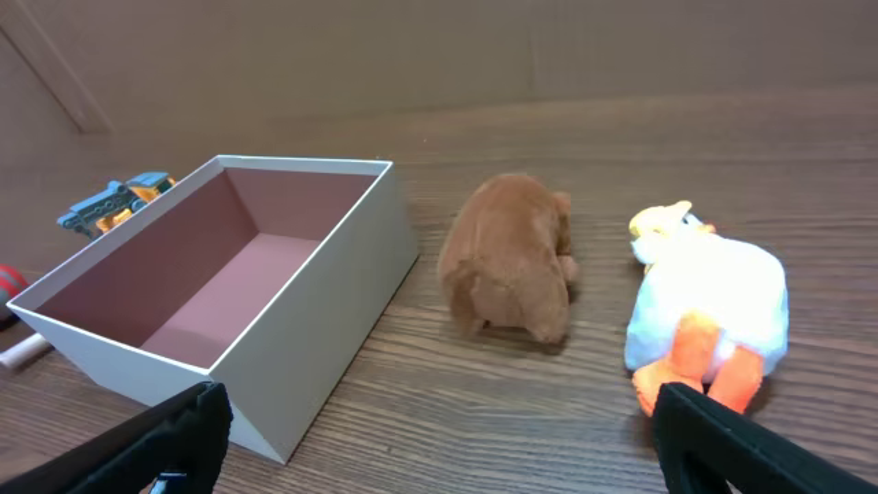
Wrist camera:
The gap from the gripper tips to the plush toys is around 6.6 inches.
